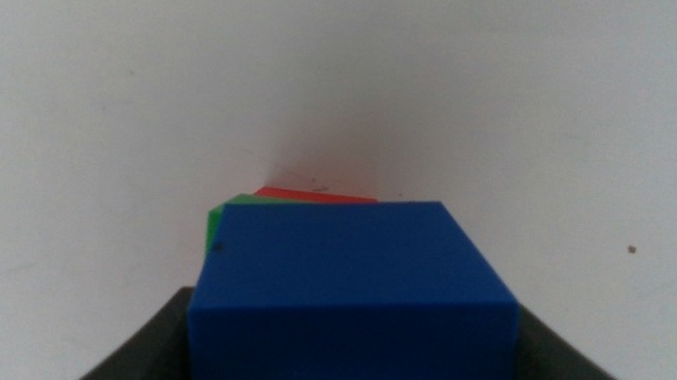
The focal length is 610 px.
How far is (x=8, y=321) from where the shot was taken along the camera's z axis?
24.6 centimetres

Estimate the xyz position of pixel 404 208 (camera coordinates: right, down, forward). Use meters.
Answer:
(0.016, 0.005, 0.147)

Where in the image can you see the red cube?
[313,195]

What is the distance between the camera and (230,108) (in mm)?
246

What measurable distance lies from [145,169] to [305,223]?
0.136m

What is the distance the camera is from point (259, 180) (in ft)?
0.821

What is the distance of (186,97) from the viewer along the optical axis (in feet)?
0.803

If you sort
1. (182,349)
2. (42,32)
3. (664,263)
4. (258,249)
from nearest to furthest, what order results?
(182,349) → (258,249) → (42,32) → (664,263)

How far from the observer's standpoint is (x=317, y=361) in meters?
0.098

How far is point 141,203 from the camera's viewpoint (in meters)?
0.249

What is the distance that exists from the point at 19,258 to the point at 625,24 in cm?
26.1

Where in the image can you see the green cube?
(241,200)

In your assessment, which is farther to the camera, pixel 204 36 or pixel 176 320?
pixel 204 36

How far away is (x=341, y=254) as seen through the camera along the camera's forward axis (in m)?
0.118

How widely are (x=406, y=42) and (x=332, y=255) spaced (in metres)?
0.149

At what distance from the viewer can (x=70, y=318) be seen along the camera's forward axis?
24.7 cm

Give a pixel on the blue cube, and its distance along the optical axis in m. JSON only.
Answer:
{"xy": [348, 302], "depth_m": 0.098}

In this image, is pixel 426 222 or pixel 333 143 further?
pixel 333 143

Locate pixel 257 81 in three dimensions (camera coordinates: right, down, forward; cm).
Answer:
(-3.3, -4.4, 24.5)

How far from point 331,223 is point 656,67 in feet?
0.592
